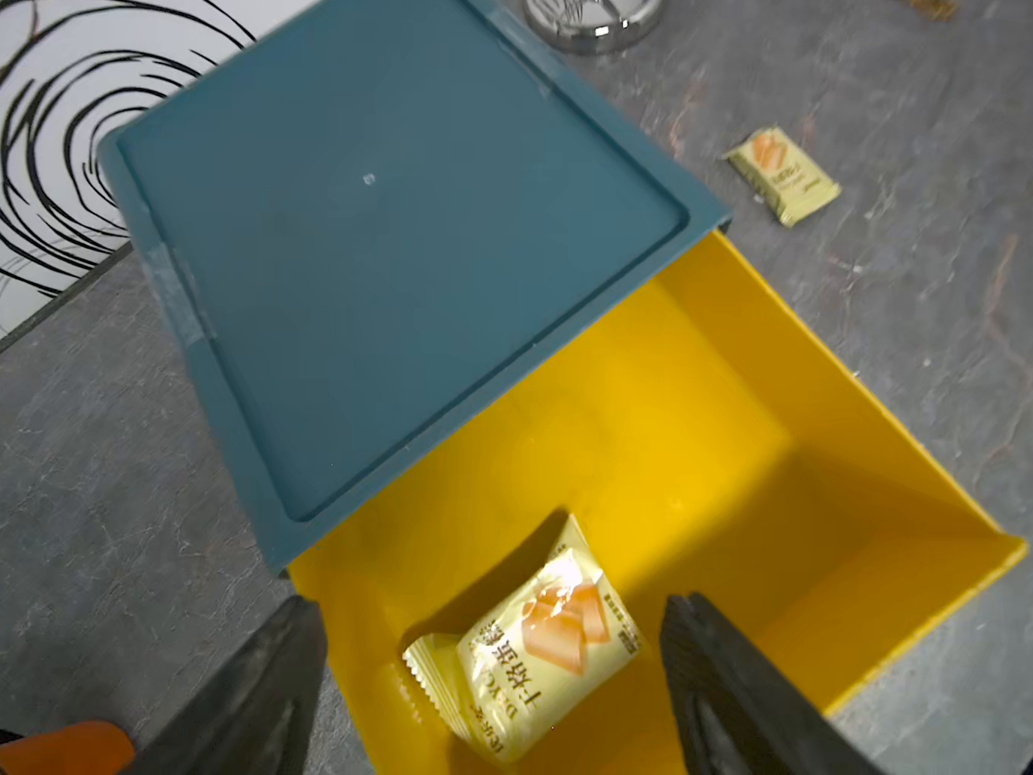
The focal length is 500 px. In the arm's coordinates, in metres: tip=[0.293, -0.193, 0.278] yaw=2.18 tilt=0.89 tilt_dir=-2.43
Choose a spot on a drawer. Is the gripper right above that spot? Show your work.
Drawer: at (629, 432)
Going straight down, the gripper lands at: (525, 592)
Error right in the picture ≈ 0.048 m
Error up in the picture ≈ 0.060 m
Picture right, in the arm's axes = (cos(yaw), sin(yaw)) = (cos(2.18), sin(2.18)) = (-0.572, 0.820)
Picture up, in the arm's axes = (-sin(yaw), cos(yaw)) = (-0.820, -0.572)
Move = error right * picture right + error up * picture up = 0.048 * (-0.572, 0.820) + 0.060 * (-0.820, -0.572) = (-0.077, 0.005) m
Target = tip + move = (0.293, -0.193) + (-0.077, 0.005) = (0.216, -0.188) m
Distance to move = sqrt((-0.077)^2 + 0.005^2) = 0.077 m
Lined up (within 0.02 m)? 0.077 >= 0.02, so no
